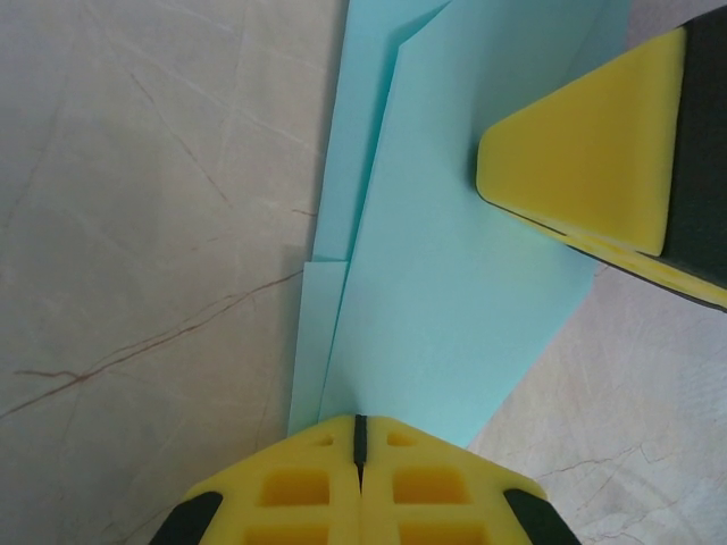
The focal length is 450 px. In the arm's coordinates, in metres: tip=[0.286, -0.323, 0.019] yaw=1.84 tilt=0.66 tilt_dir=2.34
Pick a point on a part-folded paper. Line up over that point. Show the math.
Part-folded paper: pixel (454, 295)
Going straight down, the gripper lands at: (353, 437)
Gap right in the image ≈ 0.027 m
Gap up in the image ≈ 0.028 m
Image right, in the arm's axes = (cos(yaw), sin(yaw)) = (cos(1.84), sin(1.84)) = (-0.266, 0.964)
Image up, in the arm's axes = (-sin(yaw), cos(yaw)) = (-0.964, -0.266)
Move = gap right · image right + gap up · image up = 0.027 · (-0.266, 0.964) + 0.028 · (-0.964, -0.266) = (-0.034, 0.019) m
Target = tip + move = (0.286, -0.323) + (-0.034, 0.019) = (0.252, -0.304) m
Length of the move = √((-0.034)² + 0.019²) = 0.039 m
Lined up to begin with (within 0.02 m)? 0.039 ≥ 0.02, so no
